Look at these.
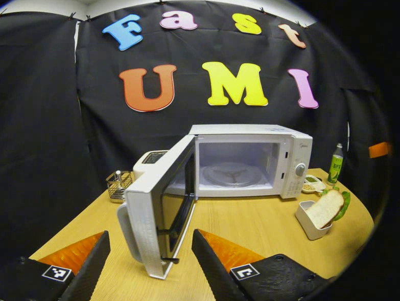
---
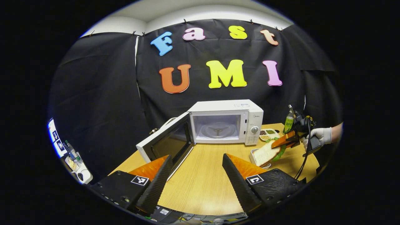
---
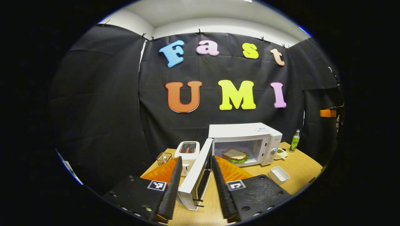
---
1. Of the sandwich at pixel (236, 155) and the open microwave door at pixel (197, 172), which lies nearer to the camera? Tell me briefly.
the open microwave door
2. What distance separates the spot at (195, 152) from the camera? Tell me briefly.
Maybe 18.0 inches.
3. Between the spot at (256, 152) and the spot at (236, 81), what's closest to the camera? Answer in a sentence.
It looks like the spot at (256, 152) is nearer.
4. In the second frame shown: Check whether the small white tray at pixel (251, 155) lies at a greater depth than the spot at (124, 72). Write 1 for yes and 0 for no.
0
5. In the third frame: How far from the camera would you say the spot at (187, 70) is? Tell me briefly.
31.1 inches or so.
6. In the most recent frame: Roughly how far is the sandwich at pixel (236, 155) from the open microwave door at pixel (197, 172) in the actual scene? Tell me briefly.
14.7 inches or so.
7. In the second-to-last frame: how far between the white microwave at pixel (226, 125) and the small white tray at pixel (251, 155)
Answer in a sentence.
I'd say 13.0 inches.
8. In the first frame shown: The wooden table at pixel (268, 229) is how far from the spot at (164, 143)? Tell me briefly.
About 25.8 inches apart.
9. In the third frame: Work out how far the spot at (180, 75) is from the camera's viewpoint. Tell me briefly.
Close to 31.2 inches.
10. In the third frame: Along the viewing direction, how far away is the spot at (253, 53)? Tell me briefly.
29.2 inches.
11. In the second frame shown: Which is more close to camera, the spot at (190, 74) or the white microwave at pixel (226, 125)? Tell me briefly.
The white microwave at pixel (226, 125), it seems.
